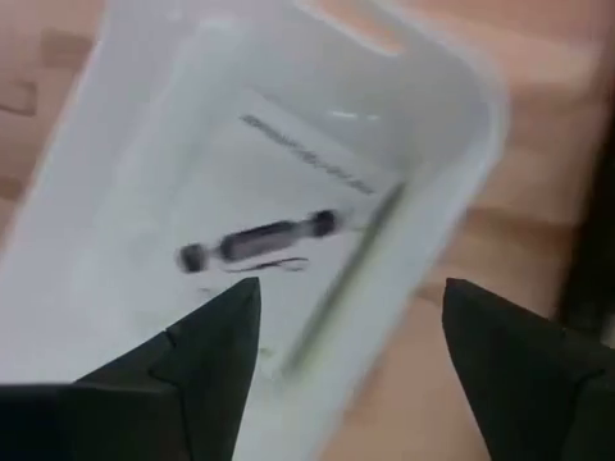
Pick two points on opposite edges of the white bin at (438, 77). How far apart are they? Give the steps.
Physical span ≈ 19.9 cm
Edge pixels: (53, 136), (391, 332)
Span in pixels = sqrt((391 - 53)^2 + (332 - 136)^2) = 391 px
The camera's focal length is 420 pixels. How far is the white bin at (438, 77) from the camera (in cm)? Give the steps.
Depth = focal length * physical span / span in pixels = 420 * 19.9 / 391 = 21.4 cm
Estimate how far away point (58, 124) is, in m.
0.20
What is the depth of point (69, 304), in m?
0.22
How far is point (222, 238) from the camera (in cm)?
21.4
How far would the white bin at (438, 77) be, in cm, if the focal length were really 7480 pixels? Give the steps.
Depth = focal length * physical span / span in pixels = 7480 * 19.9 / 391 = 380.7 cm
